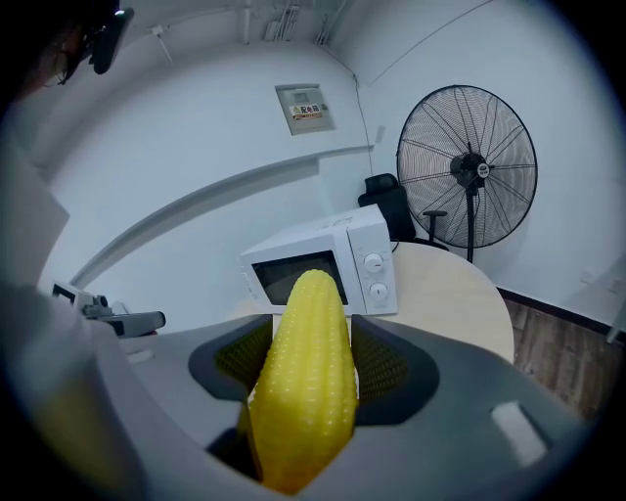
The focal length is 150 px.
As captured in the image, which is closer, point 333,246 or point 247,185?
point 333,246

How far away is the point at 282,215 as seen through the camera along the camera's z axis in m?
1.289

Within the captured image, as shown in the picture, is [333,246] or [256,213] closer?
[333,246]

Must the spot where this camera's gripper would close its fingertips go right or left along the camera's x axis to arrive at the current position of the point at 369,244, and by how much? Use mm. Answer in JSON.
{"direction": "right", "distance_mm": 122}

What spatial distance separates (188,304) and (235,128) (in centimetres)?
161.3

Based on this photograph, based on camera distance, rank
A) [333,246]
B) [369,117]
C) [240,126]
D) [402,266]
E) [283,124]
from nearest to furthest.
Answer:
[333,246] < [402,266] < [240,126] < [283,124] < [369,117]

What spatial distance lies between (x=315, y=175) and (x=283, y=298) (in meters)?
1.214

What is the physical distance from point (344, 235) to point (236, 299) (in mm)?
1363

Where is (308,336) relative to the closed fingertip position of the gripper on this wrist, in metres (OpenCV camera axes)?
(0.004, -0.004, -0.034)

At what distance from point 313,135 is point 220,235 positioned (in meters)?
1.181

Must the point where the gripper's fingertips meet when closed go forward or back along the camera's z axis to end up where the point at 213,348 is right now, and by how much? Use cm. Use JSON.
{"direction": "back", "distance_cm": 6.3}

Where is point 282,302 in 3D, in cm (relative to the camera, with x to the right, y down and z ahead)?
(-10.4, 19.2, 46.6)

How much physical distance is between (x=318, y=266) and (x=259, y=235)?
1.024 meters

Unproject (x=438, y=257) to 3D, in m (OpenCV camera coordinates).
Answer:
(0.499, 0.050, 0.484)

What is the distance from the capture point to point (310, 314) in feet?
0.283

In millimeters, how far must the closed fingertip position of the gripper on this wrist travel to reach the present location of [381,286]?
261

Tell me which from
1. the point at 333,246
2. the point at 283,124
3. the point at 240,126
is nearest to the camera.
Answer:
the point at 333,246

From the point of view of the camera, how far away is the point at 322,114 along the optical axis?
111.3 cm

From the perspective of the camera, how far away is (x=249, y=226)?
3.978 ft

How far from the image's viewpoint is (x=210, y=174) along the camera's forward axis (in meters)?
0.909

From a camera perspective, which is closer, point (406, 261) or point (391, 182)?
point (406, 261)

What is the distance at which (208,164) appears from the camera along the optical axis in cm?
88.9

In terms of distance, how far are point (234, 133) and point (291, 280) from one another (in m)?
1.222

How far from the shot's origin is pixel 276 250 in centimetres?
38.3

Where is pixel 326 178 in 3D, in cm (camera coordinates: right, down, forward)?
(11.8, -61.9, 129.7)

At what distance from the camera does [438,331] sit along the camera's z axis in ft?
0.803

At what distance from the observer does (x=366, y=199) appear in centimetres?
131.2
